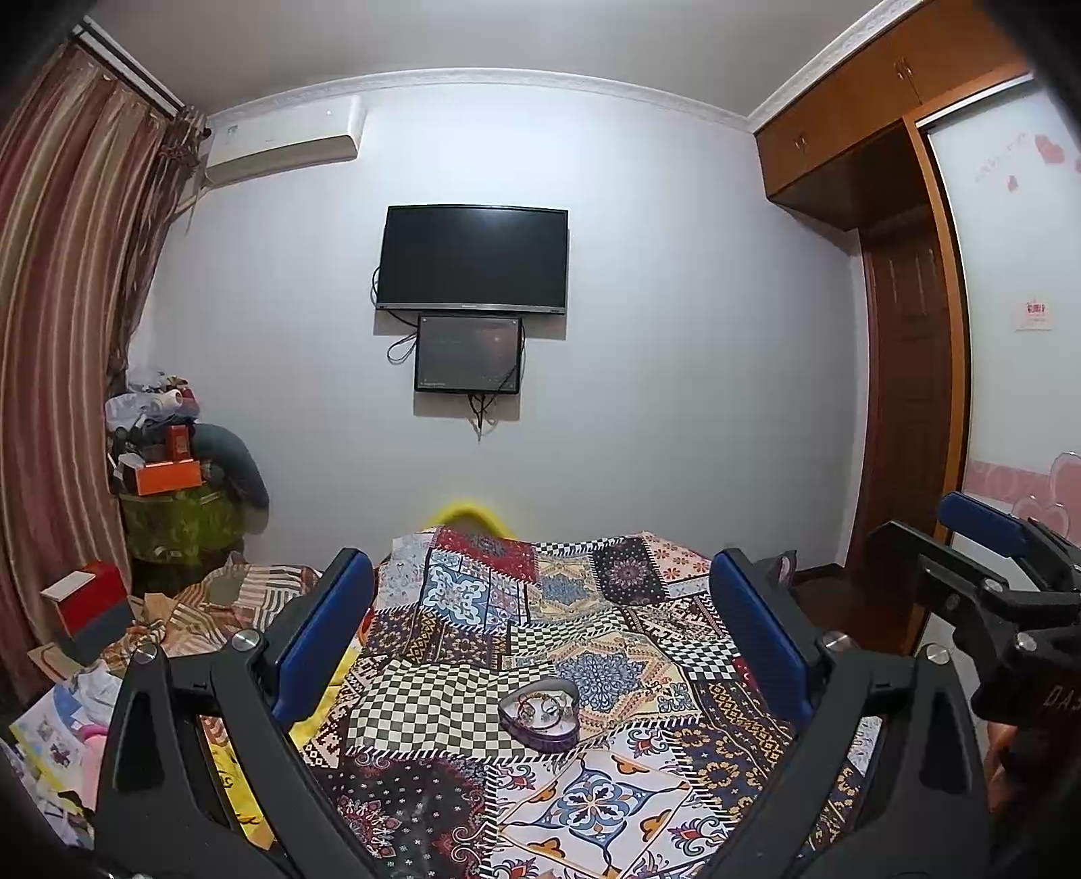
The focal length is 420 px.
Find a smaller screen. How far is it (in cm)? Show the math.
Pixel: (468, 353)
Endpoints: (414, 356), (522, 360)
Size in the image = √((522 − 414)² + (360 − 356)²) = 108 px
Physical size ≈ 40.8 cm
Depth = focal length × physical size ÷ size in the image = 420 × 40.8 ÷ 108 = 158.7 cm
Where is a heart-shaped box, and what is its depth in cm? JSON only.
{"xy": [541, 714], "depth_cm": 41.2}
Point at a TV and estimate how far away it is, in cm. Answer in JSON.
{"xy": [473, 259], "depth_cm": 147.4}
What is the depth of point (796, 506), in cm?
184.6
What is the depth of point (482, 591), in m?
0.77
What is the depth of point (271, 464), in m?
1.51
